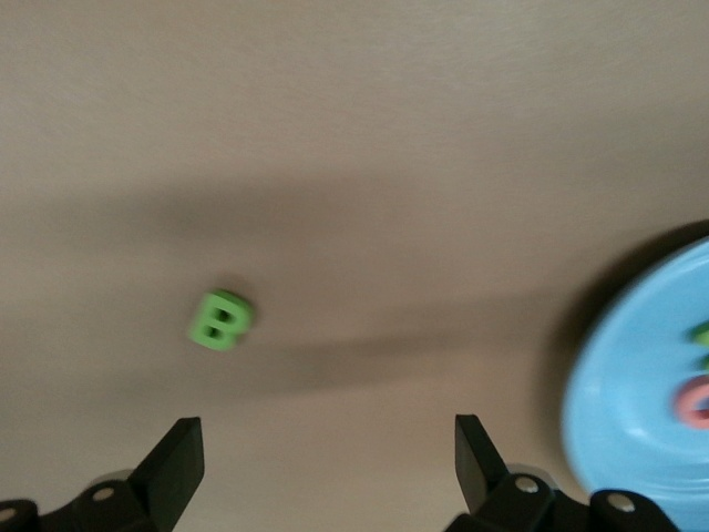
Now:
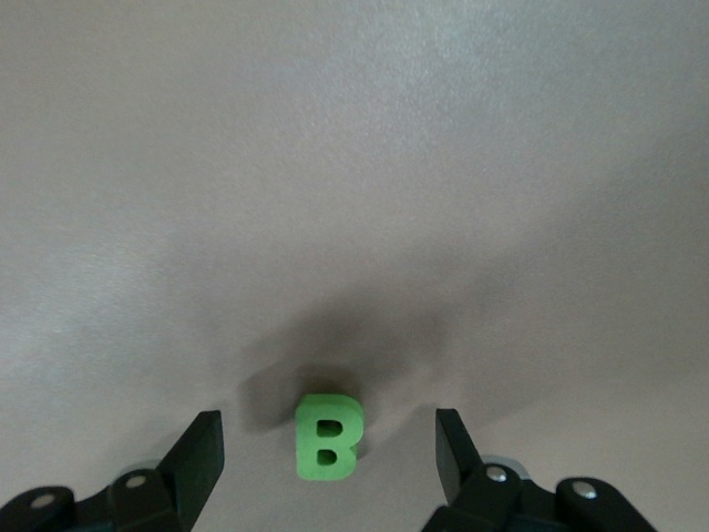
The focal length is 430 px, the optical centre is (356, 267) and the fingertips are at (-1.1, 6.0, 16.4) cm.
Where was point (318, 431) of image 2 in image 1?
[212, 314]
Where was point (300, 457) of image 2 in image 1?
[193, 324]
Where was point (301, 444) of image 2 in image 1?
[197, 317]
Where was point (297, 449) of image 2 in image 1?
[193, 318]
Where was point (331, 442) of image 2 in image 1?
[218, 324]
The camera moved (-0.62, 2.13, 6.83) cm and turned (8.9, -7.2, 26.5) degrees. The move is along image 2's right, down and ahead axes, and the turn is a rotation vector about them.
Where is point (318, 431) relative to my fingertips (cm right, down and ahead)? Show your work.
In image 1: (212, 314)
Lens distortion: small
With the camera's turn undone = (212, 314) rotated by (-8.9, 7.2, -26.5) degrees = (315, 427)
Parallax in y = 427 - 431 = -4 px, too small to triangulate
Estimated depth: about 15.9 cm
Right of the camera = (x - centre x) * depth / focal length = (318 - 356) * 15.9 / 430 = -1.4 cm
Down from the camera = (y - centre y) * depth / focal length = (431 - 267) * 15.9 / 430 = 6.1 cm
Offset = (right, down, depth) - fingertips = (-1.4, 6.1, 15.9) - (-1.1, 6.0, 16.4) = (-0.3, 0.1, -0.5) cm
Between the fingers? yes
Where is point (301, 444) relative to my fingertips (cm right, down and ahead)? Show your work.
In image 1: (197, 317)
Lens distortion: small
With the camera's turn undone = (197, 317) rotated by (-8.9, 7.2, -26.5) degrees = (303, 436)
Parallax in y = 436 - 444 = -8 px, too small to triangulate
Estimated depth: about 15.8 cm
Right of the camera = (x - centre x) * depth / focal length = (301 - 356) * 15.8 / 430 = -2.0 cm
Down from the camera = (y - centre y) * depth / focal length = (444 - 267) * 15.8 / 430 = 6.5 cm
Offset = (right, down, depth) - fingertips = (-2.0, 6.5, 15.8) - (-1.1, 6.0, 16.4) = (-0.9, 0.5, -0.6) cm
Between the fingers? yes
